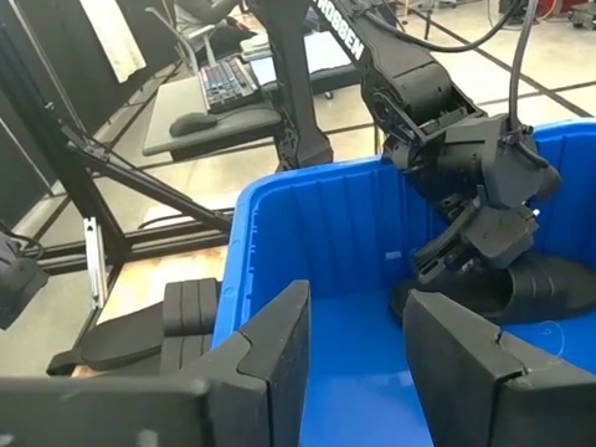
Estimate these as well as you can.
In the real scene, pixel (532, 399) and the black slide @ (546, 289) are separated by 19.0 in, point to point.
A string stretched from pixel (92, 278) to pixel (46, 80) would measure 127.0 in.
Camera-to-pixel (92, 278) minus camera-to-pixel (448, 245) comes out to 9.9 in.
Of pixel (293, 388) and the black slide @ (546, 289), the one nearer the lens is pixel (293, 388).
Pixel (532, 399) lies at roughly 1.9 in from the camera.
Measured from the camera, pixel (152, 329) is 22.0 in away.
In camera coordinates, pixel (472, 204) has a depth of 15.3 in.
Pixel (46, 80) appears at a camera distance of 126.1 in.
